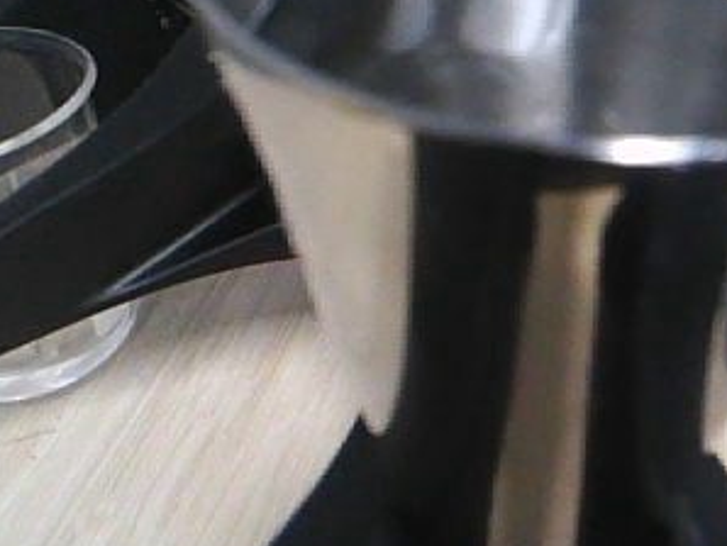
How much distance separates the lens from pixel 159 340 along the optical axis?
0.907 ft

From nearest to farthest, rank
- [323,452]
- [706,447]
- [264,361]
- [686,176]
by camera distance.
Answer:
[686,176] < [706,447] < [323,452] < [264,361]

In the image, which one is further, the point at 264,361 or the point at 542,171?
the point at 264,361

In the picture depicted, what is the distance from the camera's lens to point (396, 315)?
0.237ft

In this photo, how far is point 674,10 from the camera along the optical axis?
10.3 cm

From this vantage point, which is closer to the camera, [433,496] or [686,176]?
[686,176]

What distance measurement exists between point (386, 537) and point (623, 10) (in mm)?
50

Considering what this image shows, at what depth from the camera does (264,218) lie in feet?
0.79

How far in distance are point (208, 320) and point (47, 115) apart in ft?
0.19

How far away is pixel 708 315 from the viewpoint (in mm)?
67

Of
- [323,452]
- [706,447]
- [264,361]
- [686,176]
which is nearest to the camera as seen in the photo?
[686,176]

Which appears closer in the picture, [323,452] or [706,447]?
[706,447]

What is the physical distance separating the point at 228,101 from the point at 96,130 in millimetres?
26

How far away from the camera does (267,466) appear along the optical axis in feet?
0.81

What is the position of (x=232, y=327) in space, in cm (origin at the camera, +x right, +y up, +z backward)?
(-2.9, -1.2, -27.9)

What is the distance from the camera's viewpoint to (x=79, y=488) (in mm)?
244

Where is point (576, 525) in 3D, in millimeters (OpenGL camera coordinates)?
(14, -17, -83)

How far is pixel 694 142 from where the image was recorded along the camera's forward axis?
58 mm

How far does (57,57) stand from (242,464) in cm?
8.8

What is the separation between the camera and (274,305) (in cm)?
28.5

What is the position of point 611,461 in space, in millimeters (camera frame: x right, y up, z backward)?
(16, -12, -78)
